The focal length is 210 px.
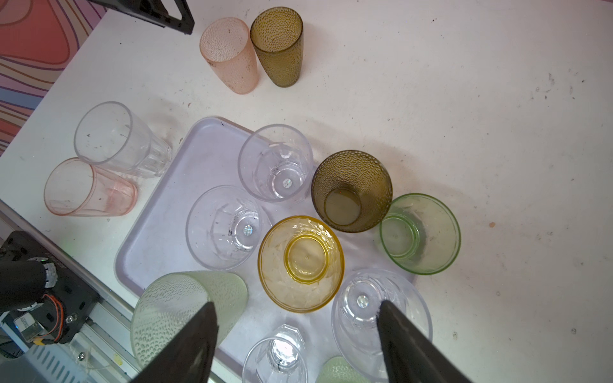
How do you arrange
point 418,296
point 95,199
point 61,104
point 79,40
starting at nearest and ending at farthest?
1. point 418,296
2. point 95,199
3. point 61,104
4. point 79,40

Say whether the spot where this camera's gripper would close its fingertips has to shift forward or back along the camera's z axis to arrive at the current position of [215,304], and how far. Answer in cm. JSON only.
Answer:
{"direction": "forward", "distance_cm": 9.5}

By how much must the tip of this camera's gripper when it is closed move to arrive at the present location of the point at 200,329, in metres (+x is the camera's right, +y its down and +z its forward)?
(-0.033, -0.003, -0.016)

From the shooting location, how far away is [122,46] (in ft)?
1.419

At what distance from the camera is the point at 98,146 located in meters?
0.311

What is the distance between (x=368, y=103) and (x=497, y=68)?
0.635 feet

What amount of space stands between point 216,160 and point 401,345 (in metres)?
0.329

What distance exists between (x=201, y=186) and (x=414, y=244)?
0.313 metres

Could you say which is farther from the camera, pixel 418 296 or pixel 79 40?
pixel 79 40

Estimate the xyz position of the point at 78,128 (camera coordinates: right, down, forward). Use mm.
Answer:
(-288, -78, 288)

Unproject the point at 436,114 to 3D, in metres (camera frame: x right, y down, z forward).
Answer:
(0.210, -0.105, 0.317)

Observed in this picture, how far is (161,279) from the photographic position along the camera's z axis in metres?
0.194

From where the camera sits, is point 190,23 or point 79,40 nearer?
point 190,23

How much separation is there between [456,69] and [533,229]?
233 mm

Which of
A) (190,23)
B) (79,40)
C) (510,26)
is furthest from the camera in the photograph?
(79,40)

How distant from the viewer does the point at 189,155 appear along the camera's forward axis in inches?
13.90

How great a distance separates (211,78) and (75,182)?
0.253 metres

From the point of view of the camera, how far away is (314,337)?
0.271 m

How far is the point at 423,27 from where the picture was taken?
1.157 feet

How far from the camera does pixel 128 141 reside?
0.898 feet

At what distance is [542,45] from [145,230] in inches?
25.68

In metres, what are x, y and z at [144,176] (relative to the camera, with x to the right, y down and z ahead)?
(-0.239, -0.021, 0.344)

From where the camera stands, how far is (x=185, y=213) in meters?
0.331

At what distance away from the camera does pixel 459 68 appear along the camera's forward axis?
328 millimetres

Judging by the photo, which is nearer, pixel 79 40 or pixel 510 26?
pixel 510 26

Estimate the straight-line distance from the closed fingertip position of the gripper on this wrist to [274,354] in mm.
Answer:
227

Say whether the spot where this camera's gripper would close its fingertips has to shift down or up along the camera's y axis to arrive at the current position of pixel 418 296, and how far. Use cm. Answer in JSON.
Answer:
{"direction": "down", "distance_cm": 3.6}
